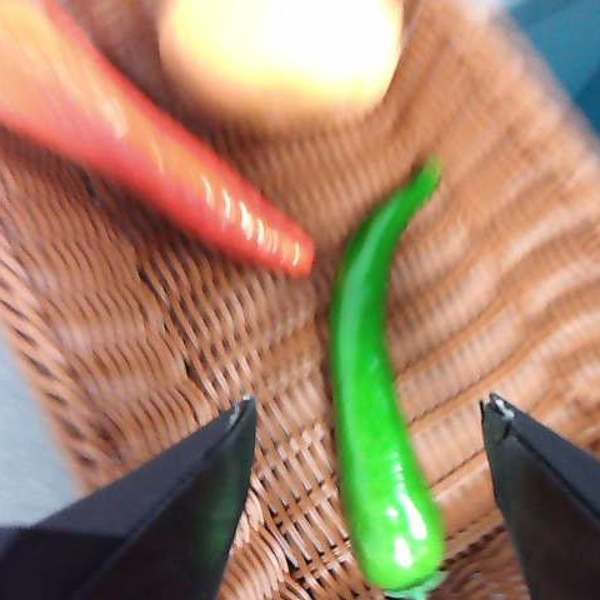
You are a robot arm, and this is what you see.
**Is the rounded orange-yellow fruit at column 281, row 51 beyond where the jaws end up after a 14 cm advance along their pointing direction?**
no

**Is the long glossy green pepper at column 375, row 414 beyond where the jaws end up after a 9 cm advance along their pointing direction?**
no

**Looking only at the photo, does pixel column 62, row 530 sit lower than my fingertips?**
yes

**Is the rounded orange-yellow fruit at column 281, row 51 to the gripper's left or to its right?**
left

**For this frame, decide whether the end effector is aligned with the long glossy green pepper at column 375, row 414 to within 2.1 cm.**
no

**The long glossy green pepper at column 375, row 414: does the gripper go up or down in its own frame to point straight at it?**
down

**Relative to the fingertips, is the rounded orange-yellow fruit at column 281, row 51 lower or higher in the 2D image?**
higher

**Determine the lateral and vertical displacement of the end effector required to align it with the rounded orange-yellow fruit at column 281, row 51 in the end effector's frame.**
left by 3.2 cm / up by 8.4 cm

